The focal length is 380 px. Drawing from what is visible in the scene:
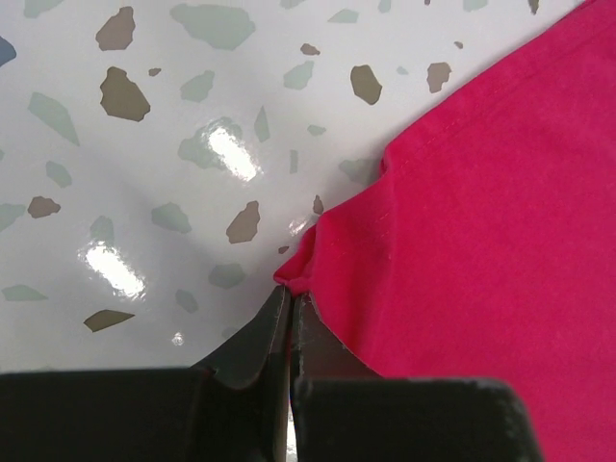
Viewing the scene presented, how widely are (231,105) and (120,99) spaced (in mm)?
44

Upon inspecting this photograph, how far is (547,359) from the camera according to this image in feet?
0.663

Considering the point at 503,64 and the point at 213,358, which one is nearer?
the point at 213,358

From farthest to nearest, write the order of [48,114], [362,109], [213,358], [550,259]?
[550,259], [362,109], [48,114], [213,358]

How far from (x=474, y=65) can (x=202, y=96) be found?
0.136 meters

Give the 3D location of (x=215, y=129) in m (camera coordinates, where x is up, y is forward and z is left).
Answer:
(0.045, 0.161, 0.043)

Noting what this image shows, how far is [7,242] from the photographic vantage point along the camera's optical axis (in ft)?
0.473

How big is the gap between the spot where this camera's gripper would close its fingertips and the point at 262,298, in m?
0.025

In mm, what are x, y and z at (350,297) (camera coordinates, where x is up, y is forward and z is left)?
(-29, 172, -17)

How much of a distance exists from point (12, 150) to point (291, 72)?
0.382ft

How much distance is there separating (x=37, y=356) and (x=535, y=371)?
0.779 feet

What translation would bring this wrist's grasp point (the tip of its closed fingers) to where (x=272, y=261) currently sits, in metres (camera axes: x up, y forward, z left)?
(0.012, 0.020, 0.010)

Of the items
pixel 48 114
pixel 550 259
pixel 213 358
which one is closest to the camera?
pixel 213 358

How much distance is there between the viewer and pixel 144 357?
15.7cm

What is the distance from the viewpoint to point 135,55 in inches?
6.02

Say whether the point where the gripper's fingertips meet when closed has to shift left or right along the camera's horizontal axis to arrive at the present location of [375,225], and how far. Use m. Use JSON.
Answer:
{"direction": "right", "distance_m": 0.036}

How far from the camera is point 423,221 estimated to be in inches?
7.18

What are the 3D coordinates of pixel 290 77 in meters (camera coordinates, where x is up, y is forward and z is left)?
(0.070, 0.168, 0.011)

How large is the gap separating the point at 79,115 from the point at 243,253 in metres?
0.086

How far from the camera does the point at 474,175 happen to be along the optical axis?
7.41 inches

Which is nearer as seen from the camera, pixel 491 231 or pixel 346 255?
pixel 346 255

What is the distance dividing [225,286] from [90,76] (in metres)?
0.101

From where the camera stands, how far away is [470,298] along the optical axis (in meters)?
0.189

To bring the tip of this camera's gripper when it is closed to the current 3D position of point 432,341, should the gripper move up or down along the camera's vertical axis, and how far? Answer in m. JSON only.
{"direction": "down", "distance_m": 0.028}

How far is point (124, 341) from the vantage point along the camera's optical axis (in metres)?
0.155

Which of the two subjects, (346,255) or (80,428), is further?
(346,255)

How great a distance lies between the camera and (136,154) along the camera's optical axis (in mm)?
154
